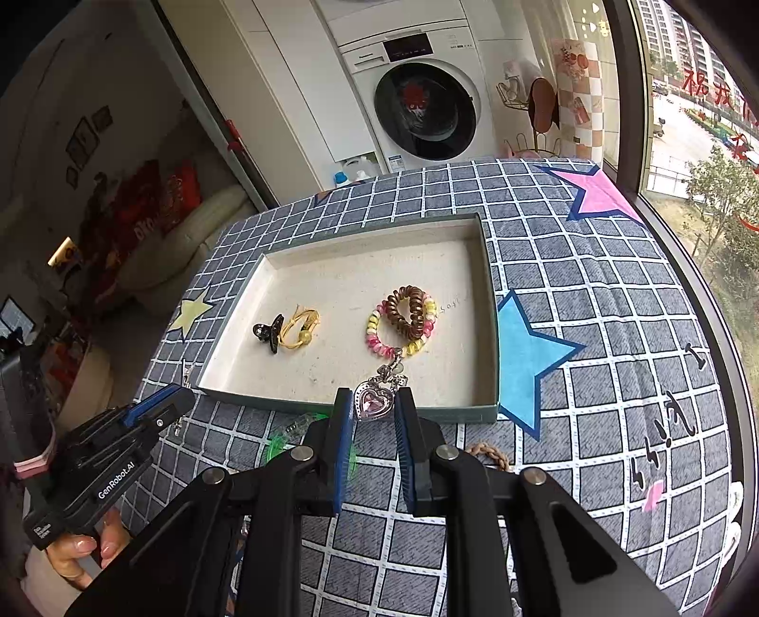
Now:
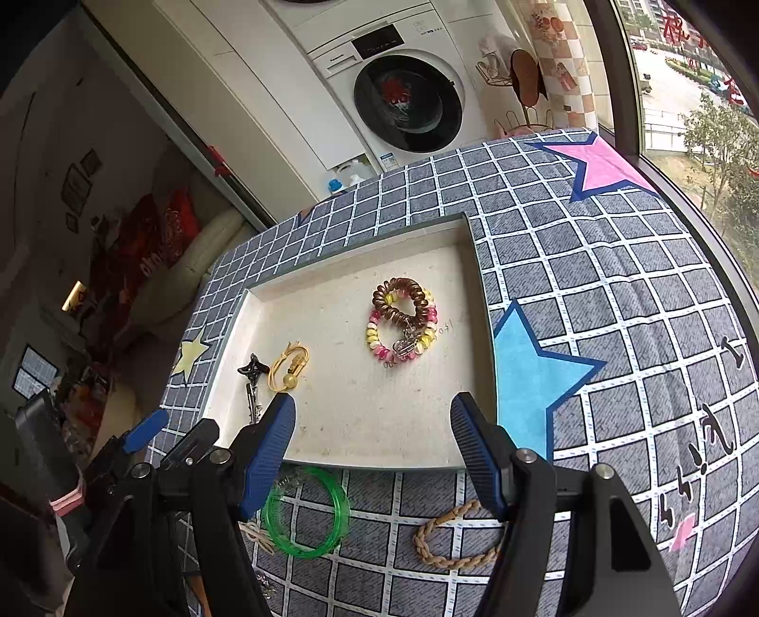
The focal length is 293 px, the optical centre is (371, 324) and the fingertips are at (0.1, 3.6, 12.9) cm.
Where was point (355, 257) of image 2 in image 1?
[371, 238]
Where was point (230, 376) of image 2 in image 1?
[237, 332]
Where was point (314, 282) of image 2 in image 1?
[330, 255]
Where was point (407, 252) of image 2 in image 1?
[421, 240]
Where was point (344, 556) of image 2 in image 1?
[346, 502]
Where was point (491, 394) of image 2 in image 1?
[492, 355]
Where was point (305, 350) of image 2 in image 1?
[316, 312]
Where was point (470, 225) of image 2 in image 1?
[482, 225]
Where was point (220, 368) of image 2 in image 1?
[229, 324]
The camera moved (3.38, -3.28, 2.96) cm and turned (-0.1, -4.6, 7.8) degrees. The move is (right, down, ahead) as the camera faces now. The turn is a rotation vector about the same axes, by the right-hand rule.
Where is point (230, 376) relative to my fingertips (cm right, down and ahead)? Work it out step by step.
In image 1: (237, 332)
Lens distortion: too large to triangulate
Estimated depth: about 31.5 cm
Right of the camera: about -16.7 cm
Down from the camera: about 6.2 cm
From the fingertips = (right, down, depth) - fingertips = (-16.7, 6.2, 31.5) - (0.1, 3.6, 12.9) = (-16.8, 2.6, 18.6) cm
Between the fingers? no
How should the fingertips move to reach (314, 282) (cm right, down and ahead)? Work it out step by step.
In image 1: (330, 255)
Lens distortion: small
With the camera's turn undone = (330, 255) rotated by (0.1, 4.6, -7.8) degrees = (345, 260)
Disparity in x = 345 - 314 = 31 px
Pixels from centre = 345 - 371 = -26 px
Depth = (focal length * move right - pixels from centre * move ahead) / disparity = (293 * 3.38 - (-26) * 2.96) / 31 = (990.34 - (-76.96)) / 31 = 1067.3 / 31 = 34.4 cm
Right of the camera = (x - centre x) * depth / focal length = (314 - 371) * 34.4 / 293 = -6.7 cm
Down from the camera = (y - centre y) * depth / focal length = (282 - 324) * 34.4 / 293 = -4.9 cm
From the fingertips = (right, down, depth) - fingertips = (-6.7, -4.9, 34.4) - (0.1, 3.6, 12.9) = (-6.8, -8.5, 21.5) cm
Between the fingers? no
